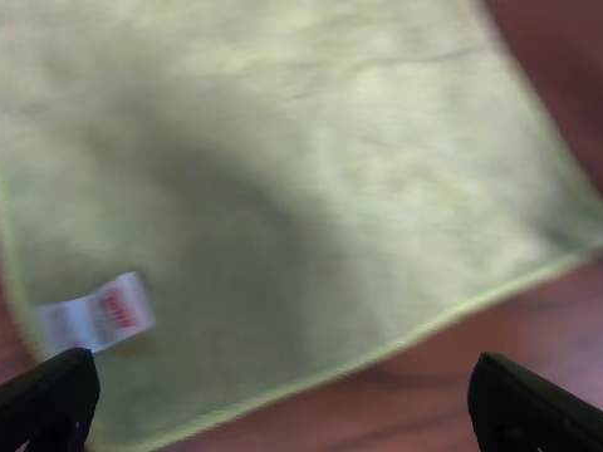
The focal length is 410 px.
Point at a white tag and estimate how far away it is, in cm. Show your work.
Location: (88, 322)
Edge pixels: (86, 296), (106, 347)
Span in pixels = sqrt((106 - 86)**2 + (347 - 296)**2) = 55 px
Real span ~ 2.0 cm
Depth = focal length * real span / span in pixels = 410 * 2.0 / 55 = 14.9 cm
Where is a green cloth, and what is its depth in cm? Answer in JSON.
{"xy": [292, 155], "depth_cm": 19.6}
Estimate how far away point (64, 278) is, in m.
0.150
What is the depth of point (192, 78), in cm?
19.3
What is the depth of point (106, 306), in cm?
14.9
